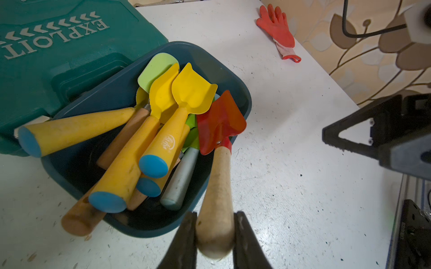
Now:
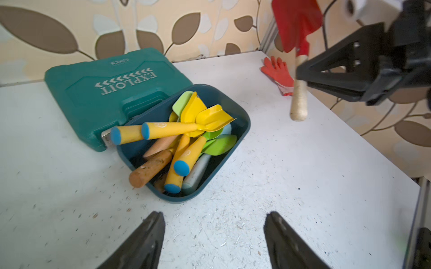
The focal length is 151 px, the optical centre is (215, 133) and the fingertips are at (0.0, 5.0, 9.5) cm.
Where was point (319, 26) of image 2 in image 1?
out of view
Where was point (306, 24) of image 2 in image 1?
out of view
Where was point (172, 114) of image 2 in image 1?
[139, 90]
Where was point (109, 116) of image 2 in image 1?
[25, 99]
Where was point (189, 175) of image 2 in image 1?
[171, 186]
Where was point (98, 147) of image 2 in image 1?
[16, 152]
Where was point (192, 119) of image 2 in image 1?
[168, 97]
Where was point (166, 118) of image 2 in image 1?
[130, 97]
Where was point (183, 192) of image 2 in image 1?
[165, 209]
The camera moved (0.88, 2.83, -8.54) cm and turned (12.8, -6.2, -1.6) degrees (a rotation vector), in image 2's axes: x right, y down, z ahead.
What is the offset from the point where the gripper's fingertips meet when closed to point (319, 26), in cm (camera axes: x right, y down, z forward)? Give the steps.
Same point in image 1: out of view, so can't triangulate
Estimated depth ≈ 20.6 cm
Right of the camera ≈ 14.3 cm
Down from the camera ≈ -13.9 cm
Offset = (right, down, depth) - fingertips = (14.3, -13.9, 20.6) - (0.0, 5.0, 9.5) = (14.3, -18.9, 11.1) cm
Between the fingers? no
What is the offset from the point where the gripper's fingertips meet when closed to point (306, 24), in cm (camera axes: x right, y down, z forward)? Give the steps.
Same point in image 1: out of view, so can't triangulate
Estimated depth ≈ 21.2 cm
Right of the camera ≈ 12.8 cm
Down from the camera ≈ -14.4 cm
Offset = (right, down, depth) - fingertips = (12.8, -14.4, 21.2) - (0.0, 5.0, 9.5) = (12.8, -19.4, 11.7) cm
Between the fingers? no
